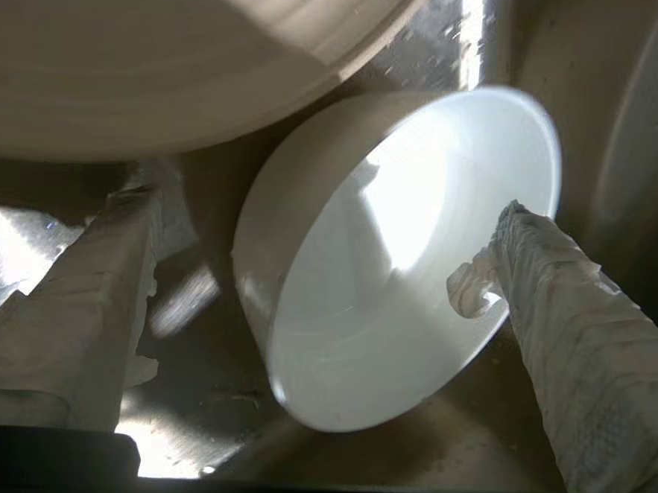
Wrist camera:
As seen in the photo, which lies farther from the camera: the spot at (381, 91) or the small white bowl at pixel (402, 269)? The small white bowl at pixel (402, 269)
